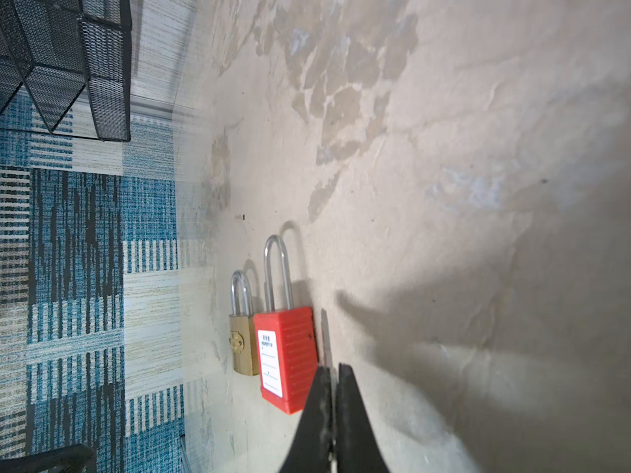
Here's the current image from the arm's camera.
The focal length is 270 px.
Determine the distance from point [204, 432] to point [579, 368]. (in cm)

I get 48.3cm.

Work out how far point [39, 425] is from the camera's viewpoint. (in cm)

It's about 53.6cm away.

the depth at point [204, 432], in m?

Close to 0.409m.

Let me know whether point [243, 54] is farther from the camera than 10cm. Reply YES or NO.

YES

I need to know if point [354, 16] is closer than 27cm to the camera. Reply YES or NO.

YES

